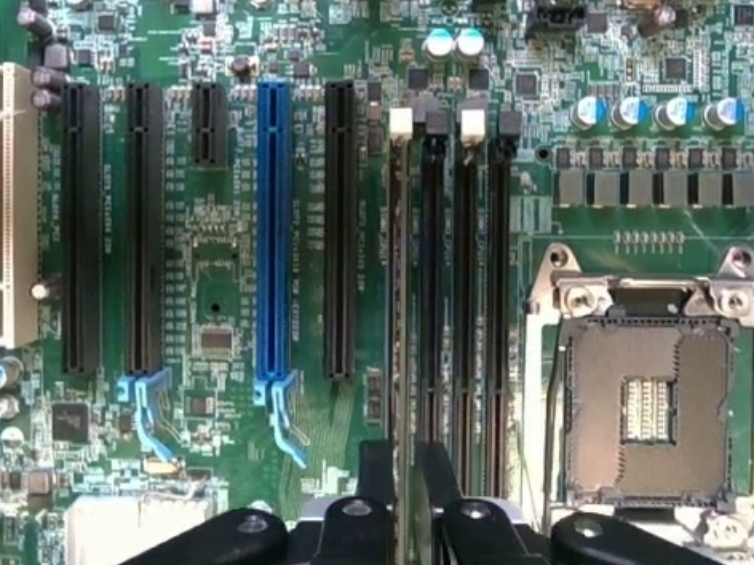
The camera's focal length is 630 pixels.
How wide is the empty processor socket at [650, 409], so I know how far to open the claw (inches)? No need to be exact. approx. 2 inches
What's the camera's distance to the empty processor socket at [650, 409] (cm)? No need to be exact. approx. 20 centimetres
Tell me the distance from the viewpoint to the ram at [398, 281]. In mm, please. approx. 193 millimetres
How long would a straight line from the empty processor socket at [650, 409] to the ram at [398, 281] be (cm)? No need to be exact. approx. 9 centimetres
